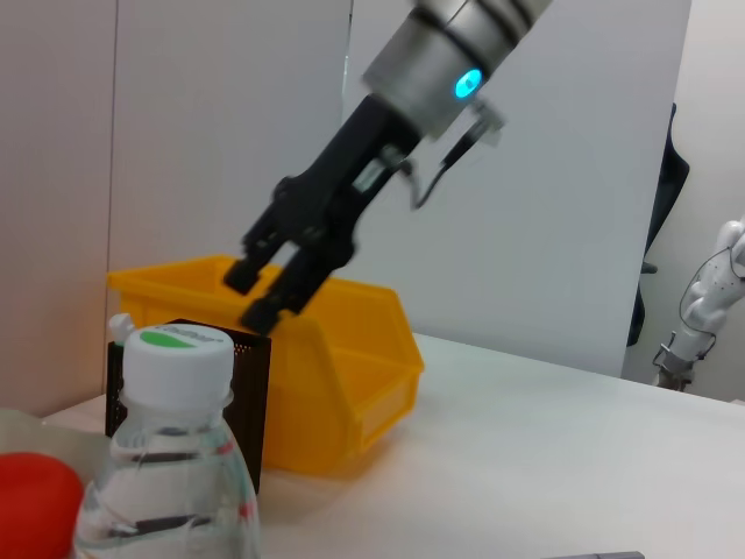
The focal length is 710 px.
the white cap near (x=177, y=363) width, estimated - 3.1 cm
